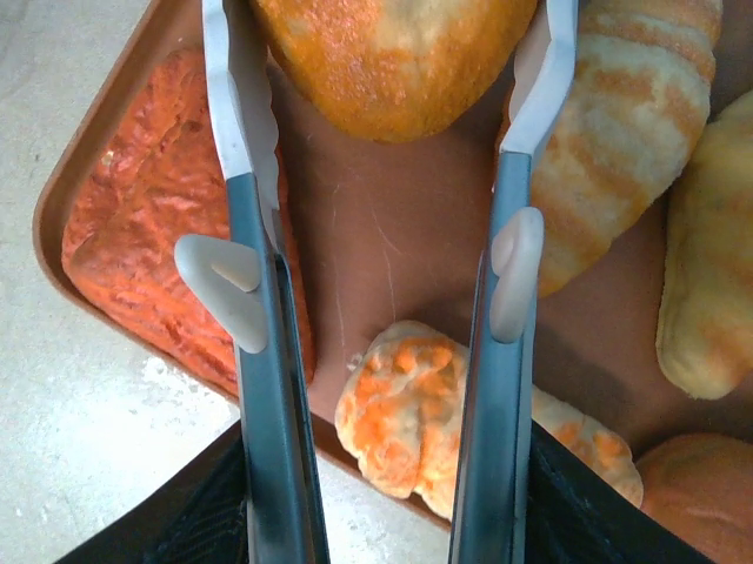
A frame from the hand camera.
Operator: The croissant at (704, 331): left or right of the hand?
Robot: right
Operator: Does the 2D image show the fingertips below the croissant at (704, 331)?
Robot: yep
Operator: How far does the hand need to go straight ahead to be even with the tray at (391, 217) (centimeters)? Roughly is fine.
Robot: 12 centimeters
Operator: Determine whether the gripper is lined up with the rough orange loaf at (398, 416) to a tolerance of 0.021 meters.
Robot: nope
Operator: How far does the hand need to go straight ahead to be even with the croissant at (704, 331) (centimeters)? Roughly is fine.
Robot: 7 centimeters
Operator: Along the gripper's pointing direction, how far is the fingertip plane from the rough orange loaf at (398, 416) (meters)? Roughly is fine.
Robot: 0.05 meters
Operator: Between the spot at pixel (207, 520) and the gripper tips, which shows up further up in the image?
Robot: the gripper tips
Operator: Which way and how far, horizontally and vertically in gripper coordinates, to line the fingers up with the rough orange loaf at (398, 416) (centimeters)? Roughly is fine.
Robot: 1 centimeter right, 4 centimeters down
